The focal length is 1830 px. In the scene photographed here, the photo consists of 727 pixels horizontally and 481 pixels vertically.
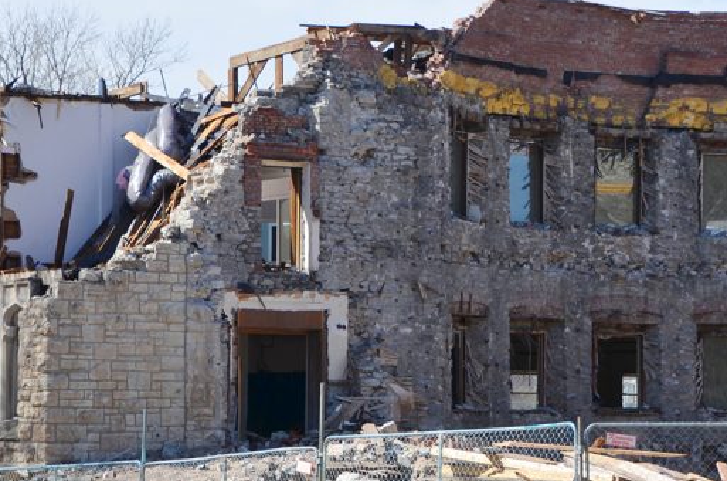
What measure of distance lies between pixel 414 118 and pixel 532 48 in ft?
10.7

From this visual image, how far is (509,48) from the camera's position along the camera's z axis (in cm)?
3118

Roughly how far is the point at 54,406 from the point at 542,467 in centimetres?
974

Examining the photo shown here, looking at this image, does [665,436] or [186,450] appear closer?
[186,450]

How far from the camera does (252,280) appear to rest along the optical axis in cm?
2826

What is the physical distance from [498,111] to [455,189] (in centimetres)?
155

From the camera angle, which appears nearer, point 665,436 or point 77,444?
point 77,444

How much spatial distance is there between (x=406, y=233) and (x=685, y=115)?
6435mm

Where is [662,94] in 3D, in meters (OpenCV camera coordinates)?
(5.33, -2.60, 32.57)

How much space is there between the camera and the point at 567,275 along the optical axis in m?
31.6

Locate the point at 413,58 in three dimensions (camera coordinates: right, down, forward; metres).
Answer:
(0.83, -3.04, 30.58)

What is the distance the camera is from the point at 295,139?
28494 millimetres

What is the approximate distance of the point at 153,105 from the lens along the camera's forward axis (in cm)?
3218

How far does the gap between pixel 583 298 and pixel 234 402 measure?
275 inches

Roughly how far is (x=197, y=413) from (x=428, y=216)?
4924 mm

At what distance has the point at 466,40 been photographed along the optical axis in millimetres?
30482

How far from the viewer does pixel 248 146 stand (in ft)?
92.6

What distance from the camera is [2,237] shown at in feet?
100

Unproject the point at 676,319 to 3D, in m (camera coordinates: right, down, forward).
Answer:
(5.54, 1.40, 32.40)

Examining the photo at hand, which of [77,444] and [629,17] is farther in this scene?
[629,17]

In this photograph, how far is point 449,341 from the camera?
29.7 metres
